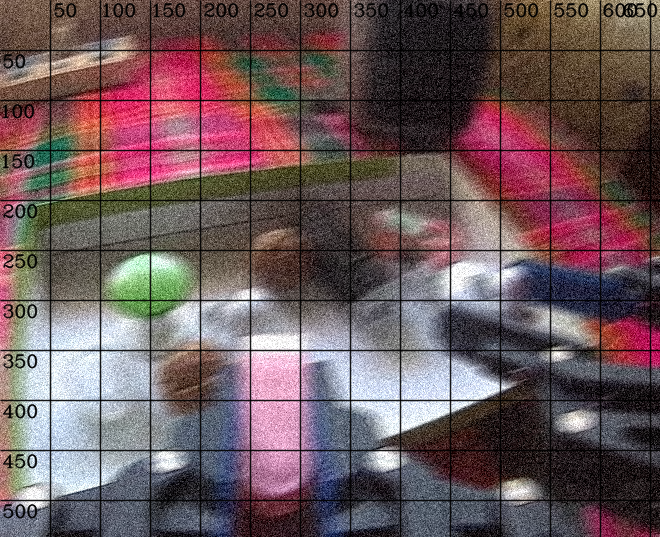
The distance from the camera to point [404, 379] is 7.5 inches.
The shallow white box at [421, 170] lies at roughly 10.3 inches from the camera.
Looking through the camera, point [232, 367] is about 4.4 inches away.
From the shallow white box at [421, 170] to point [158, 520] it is 9.4 inches.
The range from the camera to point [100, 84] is 13.1 inches.
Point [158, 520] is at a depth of 2.5 inches.
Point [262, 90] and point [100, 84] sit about 5.9 inches from each other.
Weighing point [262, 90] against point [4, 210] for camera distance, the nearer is point [4, 210].
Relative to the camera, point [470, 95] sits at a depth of 12.0 inches.
